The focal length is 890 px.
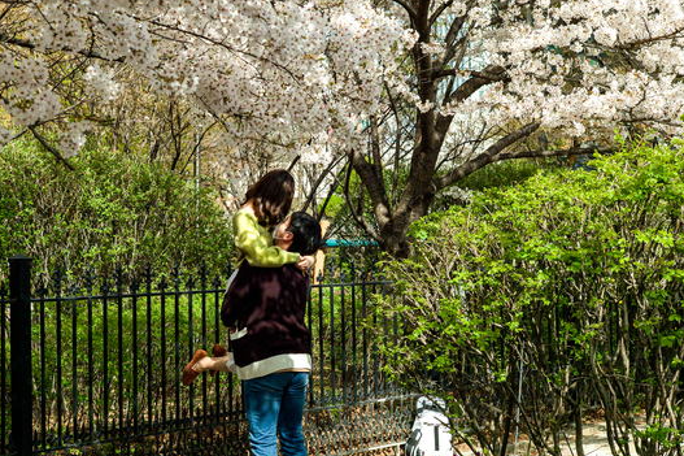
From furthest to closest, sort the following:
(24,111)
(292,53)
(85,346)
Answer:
1. (85,346)
2. (292,53)
3. (24,111)

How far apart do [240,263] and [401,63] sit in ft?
18.6

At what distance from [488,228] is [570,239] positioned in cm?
61

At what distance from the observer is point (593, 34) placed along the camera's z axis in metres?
8.60

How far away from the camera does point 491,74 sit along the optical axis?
28.8 feet

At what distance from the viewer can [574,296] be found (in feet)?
15.8

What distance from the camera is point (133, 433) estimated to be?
19.1ft

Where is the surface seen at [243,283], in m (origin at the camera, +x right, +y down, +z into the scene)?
(-0.54, 0.30, 4.79)

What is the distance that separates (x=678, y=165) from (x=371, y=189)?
493 cm

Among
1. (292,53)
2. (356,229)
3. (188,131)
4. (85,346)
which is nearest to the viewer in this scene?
(292,53)

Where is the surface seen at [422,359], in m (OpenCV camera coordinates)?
(0.52, 0.85, 5.78)

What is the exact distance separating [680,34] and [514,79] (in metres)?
1.67

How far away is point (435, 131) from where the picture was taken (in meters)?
9.20

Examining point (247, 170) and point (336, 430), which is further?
point (247, 170)

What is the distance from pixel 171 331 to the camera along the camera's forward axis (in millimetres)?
6965

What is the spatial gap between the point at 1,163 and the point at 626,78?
6.24m

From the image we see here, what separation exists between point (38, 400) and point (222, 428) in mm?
2280

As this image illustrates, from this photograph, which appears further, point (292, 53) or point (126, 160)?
point (126, 160)

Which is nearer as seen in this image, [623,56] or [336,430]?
[336,430]

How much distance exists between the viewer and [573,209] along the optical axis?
4.68m

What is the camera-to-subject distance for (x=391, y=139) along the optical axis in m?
12.1

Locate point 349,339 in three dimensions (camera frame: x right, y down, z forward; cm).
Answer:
(8, 117, 933)

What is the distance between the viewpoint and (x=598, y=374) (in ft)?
15.6
